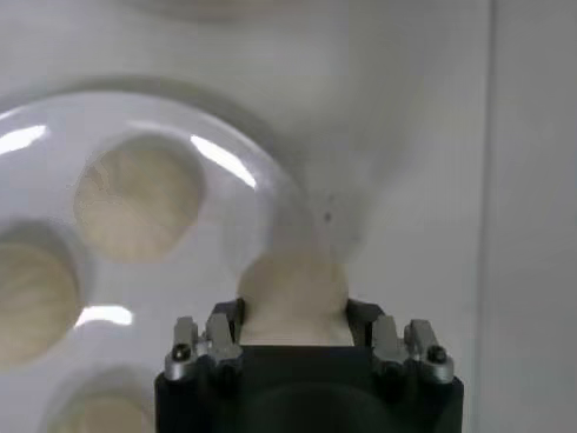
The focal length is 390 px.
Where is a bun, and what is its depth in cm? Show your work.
Pixel: (296, 284)
Edge pixels: (238, 295), (347, 295)
Span in pixels = 347 − 238 = 109 px
Physical span ≈ 6.7 cm
Depth = focal length × physical span ÷ span in pixels = 390 × 6.7 ÷ 109 = 24.0 cm
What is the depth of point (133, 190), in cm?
27.6
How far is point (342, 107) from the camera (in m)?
0.329
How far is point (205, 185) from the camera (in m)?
0.292
